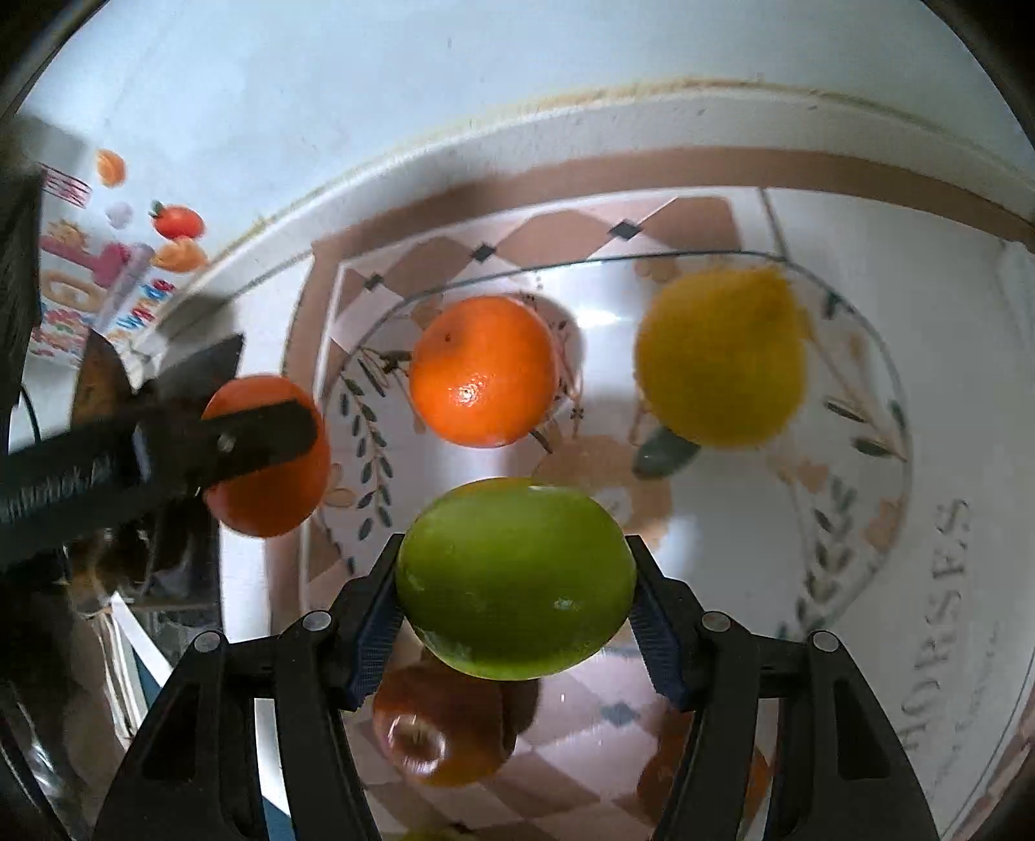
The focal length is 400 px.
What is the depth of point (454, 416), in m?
0.144
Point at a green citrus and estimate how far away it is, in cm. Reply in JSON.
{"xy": [515, 579], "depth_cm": 7.8}
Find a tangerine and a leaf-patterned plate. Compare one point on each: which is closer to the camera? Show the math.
Tangerine: pixel (484, 370), depth ~ 13.7 cm
Leaf-patterned plate: pixel (860, 414), depth ~ 11.6 cm
Compare the depths: 11.6 < 13.7
Closer: leaf-patterned plate
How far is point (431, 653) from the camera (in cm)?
18.6
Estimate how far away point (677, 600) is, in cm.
7.9
